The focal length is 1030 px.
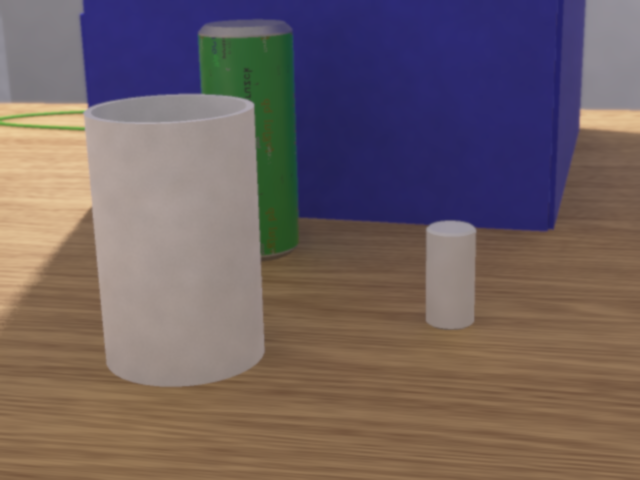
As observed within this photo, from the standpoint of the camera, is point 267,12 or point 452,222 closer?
point 452,222

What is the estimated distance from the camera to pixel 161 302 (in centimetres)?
42.9

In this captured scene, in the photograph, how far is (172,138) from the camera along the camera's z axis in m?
0.409

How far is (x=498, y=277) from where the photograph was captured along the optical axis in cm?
56.3

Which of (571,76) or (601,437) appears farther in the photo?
(571,76)

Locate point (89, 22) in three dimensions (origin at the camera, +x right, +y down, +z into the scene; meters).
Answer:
(-0.154, -0.145, 0.689)

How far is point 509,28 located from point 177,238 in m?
0.287

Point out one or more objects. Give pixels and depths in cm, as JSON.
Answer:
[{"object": "cylinder", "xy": [450, 275], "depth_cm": 48.3}]

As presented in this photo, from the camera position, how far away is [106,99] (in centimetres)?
70.2

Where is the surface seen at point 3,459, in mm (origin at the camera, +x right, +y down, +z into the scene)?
(-117, 81, 383)

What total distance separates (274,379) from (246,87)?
189mm

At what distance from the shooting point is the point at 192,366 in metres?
0.438

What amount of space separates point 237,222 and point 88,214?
0.989ft

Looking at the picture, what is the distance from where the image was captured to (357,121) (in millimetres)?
657

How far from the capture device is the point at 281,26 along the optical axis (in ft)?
1.873

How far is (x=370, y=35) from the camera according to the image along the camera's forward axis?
2.095 ft

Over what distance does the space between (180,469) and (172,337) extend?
0.245 ft
